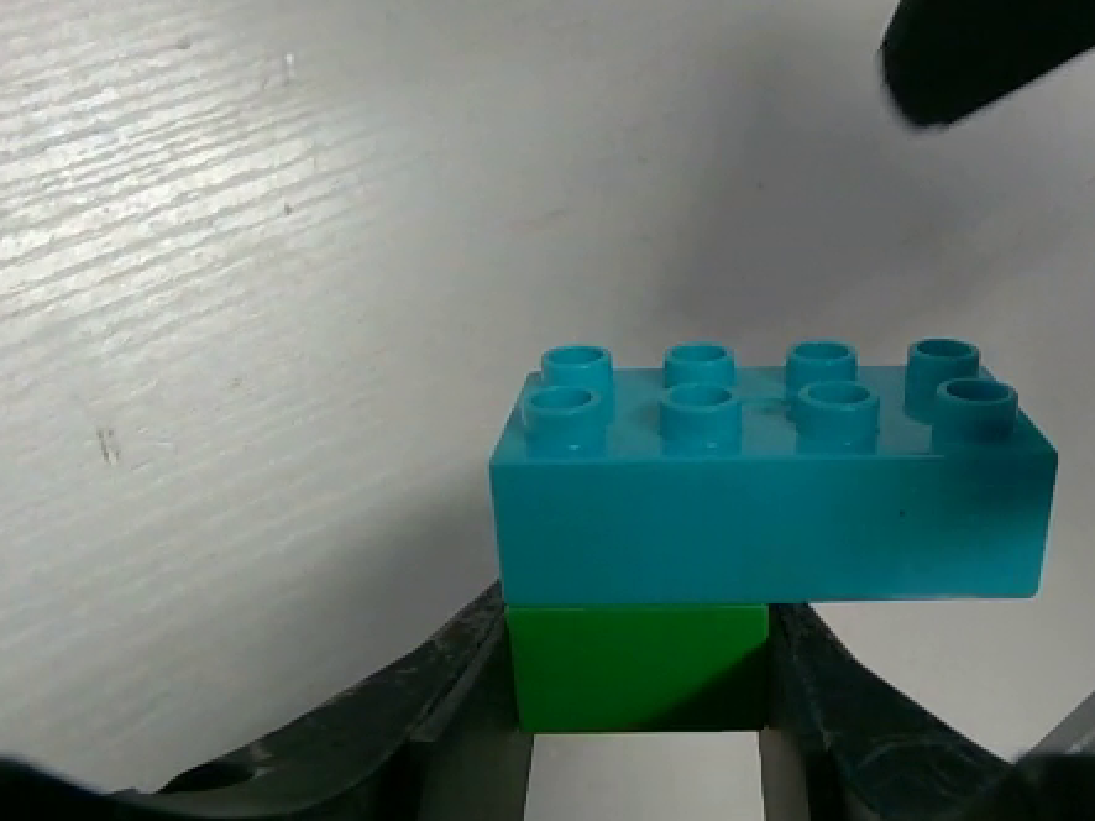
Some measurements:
Can you estimate how long the cyan brick at (819, 473) is?
a) 0.12 meters
b) 0.06 meters
b)
Estimate the camera's range to the small green brick at (634, 668).
a) 0.26 meters
b) 0.06 meters
c) 0.12 meters
c)
The cyan brick at (819, 473) — depth?
a) 0.07 meters
b) 0.17 meters
c) 0.04 meters
d) 0.11 meters
d)
